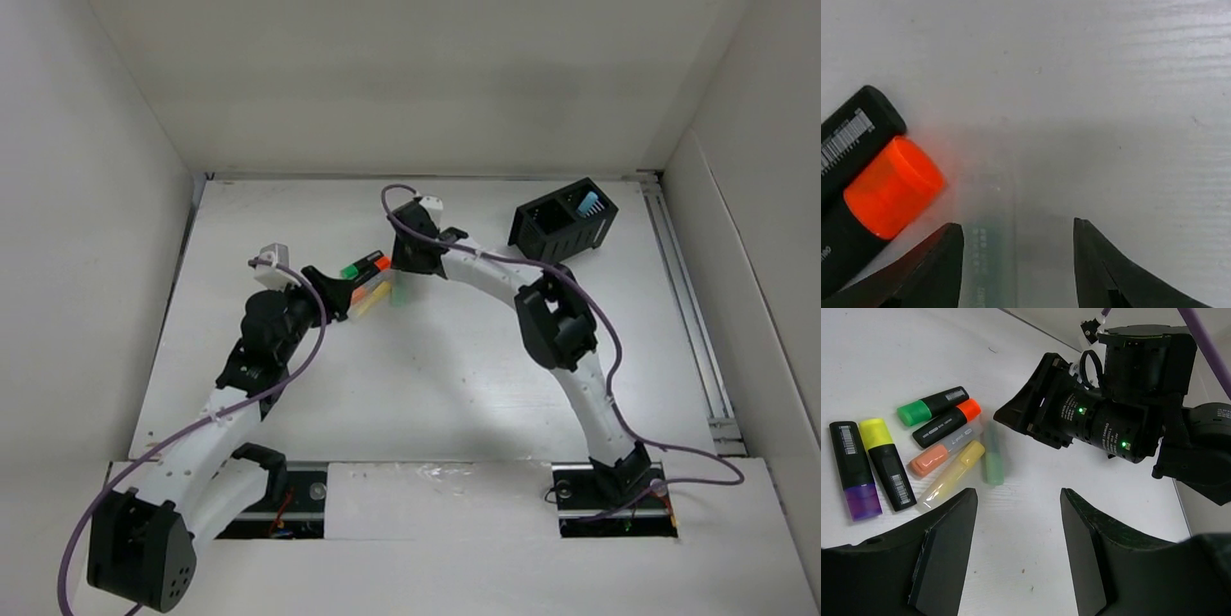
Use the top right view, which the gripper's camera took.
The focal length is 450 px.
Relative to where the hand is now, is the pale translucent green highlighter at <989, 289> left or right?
left
